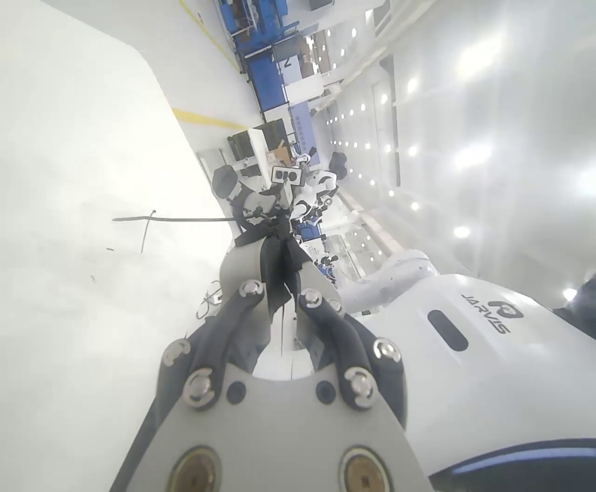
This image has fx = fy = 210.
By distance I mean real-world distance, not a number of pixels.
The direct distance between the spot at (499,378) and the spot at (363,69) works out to 24ft.
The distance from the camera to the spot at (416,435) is 1ft.
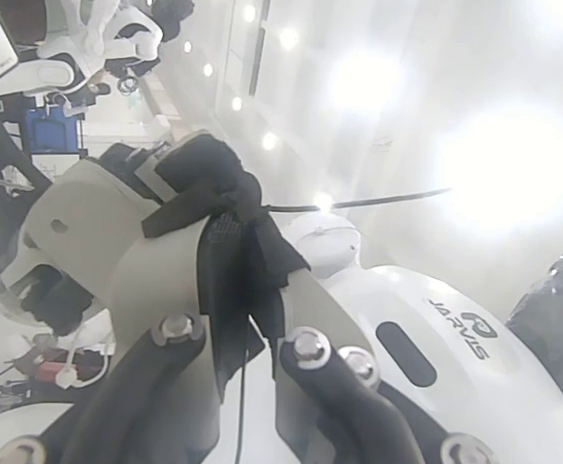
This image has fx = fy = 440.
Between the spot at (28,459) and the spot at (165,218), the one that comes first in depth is the spot at (28,459).
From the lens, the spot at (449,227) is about 14ft away.
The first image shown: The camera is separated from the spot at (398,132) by 17ft.
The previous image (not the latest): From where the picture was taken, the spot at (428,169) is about 15ft away.
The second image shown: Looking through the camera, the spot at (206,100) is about 22ft away.
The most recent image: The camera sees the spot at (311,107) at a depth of 18ft.
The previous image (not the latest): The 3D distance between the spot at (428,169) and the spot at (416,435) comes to 18ft.
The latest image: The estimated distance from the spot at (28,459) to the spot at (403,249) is 16ft.
